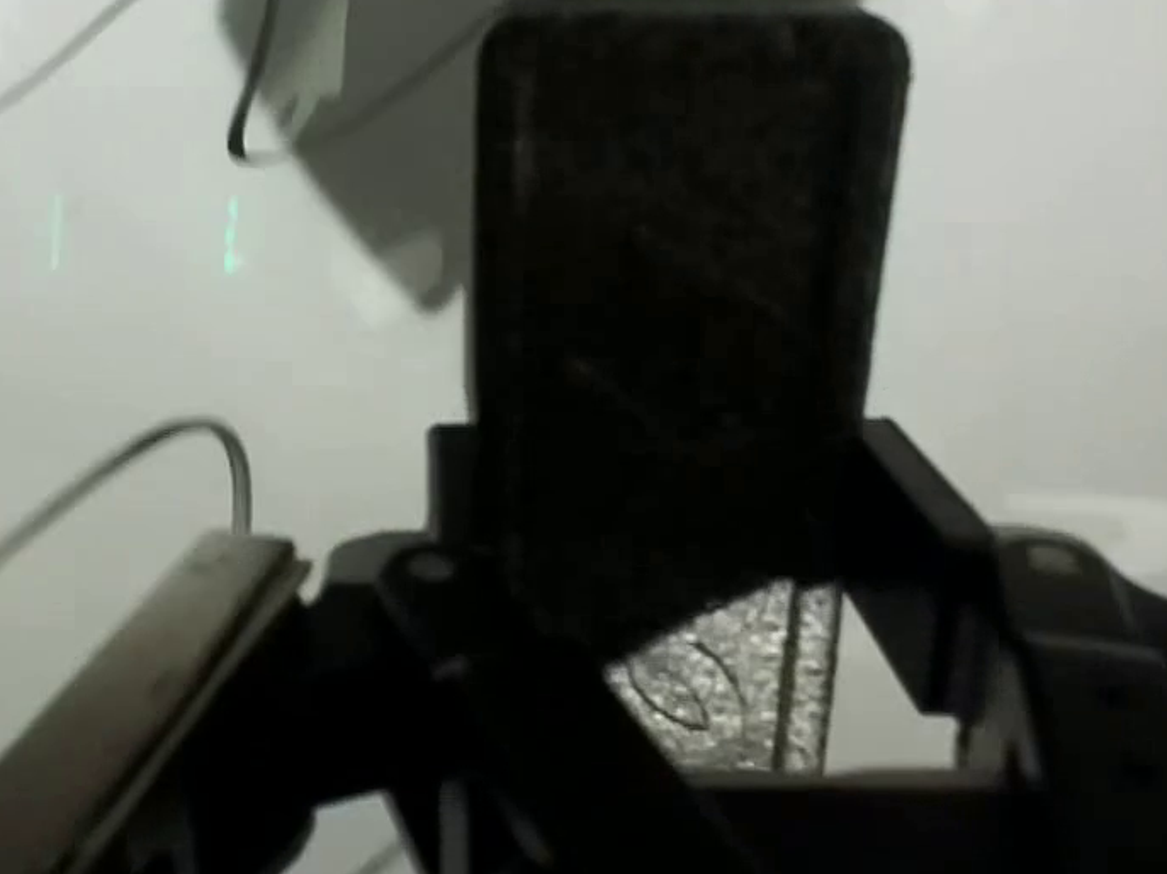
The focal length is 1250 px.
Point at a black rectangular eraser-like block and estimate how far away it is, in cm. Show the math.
Location: (685, 114)
Endpoints: (472, 321), (872, 330)
Size in pixels = sqrt((872 - 472)^2 + (330 - 321)^2) = 400 px
Actual size ≈ 4.8 cm
Distance = focal length * actual size / size in pixels = 1250 * 4.8 / 400 = 15.0 cm
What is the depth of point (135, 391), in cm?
31.3
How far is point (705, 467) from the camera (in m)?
0.154
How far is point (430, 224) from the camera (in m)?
0.323
